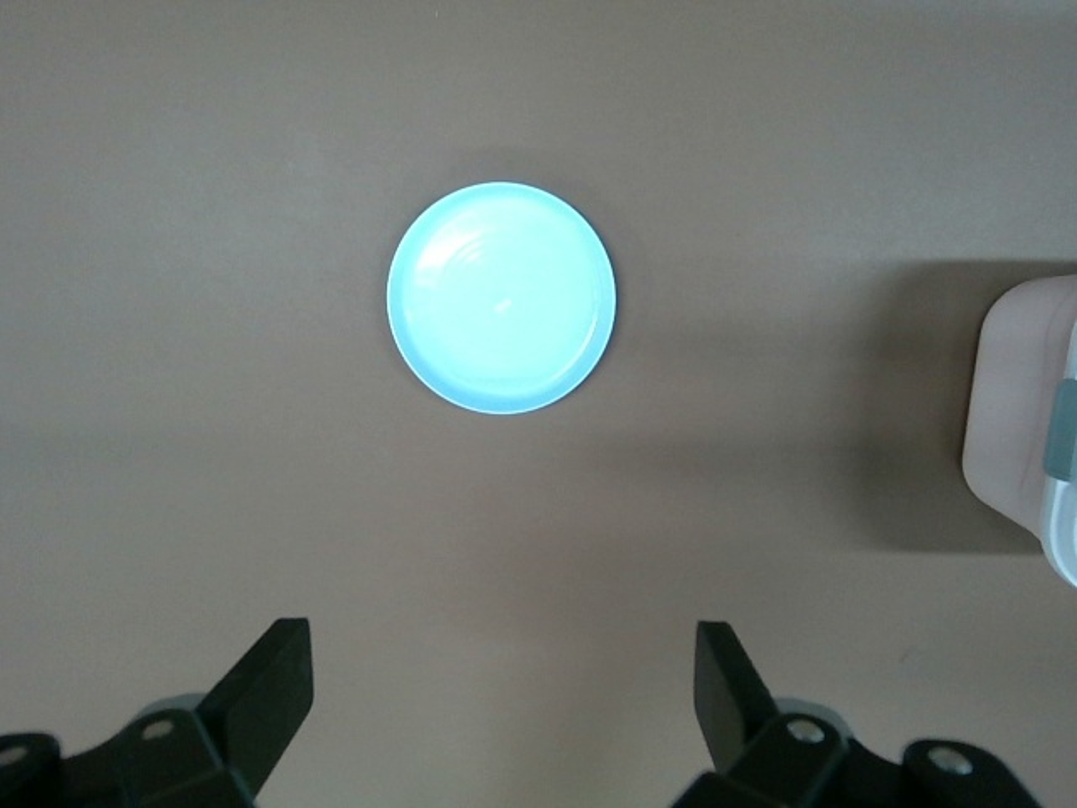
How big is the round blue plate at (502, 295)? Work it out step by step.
True span ≈ 18.6 cm
Edge pixels: (501, 182), (501, 413)
Span in the image = 413 - 182 = 231 px
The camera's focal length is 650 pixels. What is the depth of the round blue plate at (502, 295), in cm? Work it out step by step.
Distance from the camera = focal length · true span / span in the image = 650 · 18.6 / 231 = 52.3 cm
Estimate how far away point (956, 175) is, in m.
0.521
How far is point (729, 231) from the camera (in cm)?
53.3
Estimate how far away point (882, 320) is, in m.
0.544
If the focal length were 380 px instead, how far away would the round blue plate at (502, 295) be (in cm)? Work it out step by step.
Distance from the camera = focal length · true span / span in the image = 380 · 18.6 / 231 = 30.6 cm
